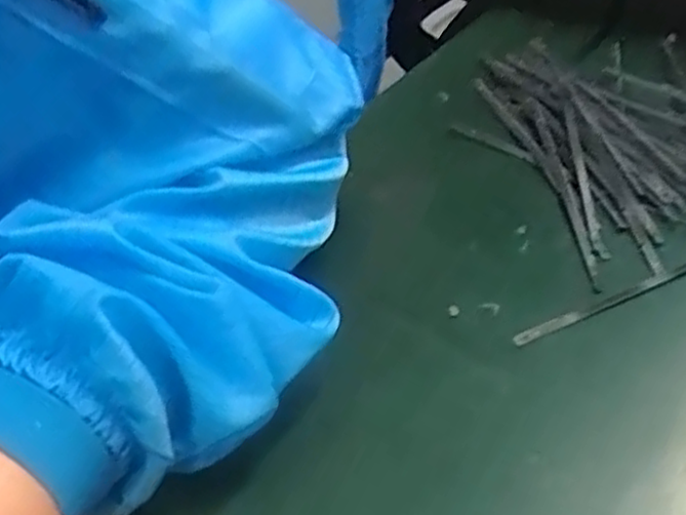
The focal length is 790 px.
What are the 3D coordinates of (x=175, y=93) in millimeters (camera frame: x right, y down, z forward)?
(-51, -50, 244)

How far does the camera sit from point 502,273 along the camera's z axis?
1.052 feet

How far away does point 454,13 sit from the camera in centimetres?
81.1

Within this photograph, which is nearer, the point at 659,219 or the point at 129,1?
the point at 129,1

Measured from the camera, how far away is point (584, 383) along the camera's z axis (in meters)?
0.28

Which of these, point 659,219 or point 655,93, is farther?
point 655,93

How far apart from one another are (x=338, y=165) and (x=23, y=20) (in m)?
0.13

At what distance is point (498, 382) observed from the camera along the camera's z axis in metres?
0.28

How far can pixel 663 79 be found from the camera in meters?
0.40

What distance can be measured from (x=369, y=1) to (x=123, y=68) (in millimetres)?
720

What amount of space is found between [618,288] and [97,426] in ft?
0.66

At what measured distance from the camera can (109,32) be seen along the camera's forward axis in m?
0.22

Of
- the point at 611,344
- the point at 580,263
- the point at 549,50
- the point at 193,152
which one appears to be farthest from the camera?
the point at 549,50

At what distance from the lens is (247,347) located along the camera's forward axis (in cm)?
23.4

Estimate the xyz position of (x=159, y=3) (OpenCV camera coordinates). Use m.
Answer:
(-0.054, -0.074, 0.234)

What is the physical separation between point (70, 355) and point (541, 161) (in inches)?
9.51

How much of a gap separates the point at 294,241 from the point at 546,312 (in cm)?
9.9

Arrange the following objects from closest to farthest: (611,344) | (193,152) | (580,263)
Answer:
(193,152) < (611,344) < (580,263)

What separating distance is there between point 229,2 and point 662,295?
194 mm

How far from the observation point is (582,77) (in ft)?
1.31

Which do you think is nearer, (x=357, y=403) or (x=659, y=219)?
(x=357, y=403)

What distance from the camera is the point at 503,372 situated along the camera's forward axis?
283mm

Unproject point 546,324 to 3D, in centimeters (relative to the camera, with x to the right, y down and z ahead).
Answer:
(7.5, 2.5, 29.2)
